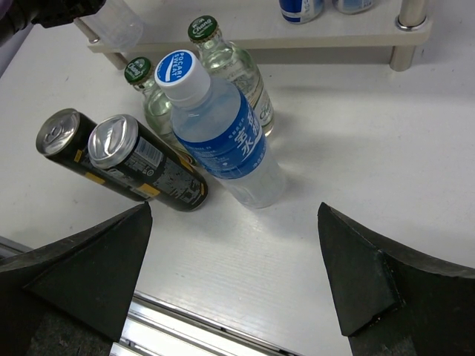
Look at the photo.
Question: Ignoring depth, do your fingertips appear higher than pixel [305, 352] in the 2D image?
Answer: yes

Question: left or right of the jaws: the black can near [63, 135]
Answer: left

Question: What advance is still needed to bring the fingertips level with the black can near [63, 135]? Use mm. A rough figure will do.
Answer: 128

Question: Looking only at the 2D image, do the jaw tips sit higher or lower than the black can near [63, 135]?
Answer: lower

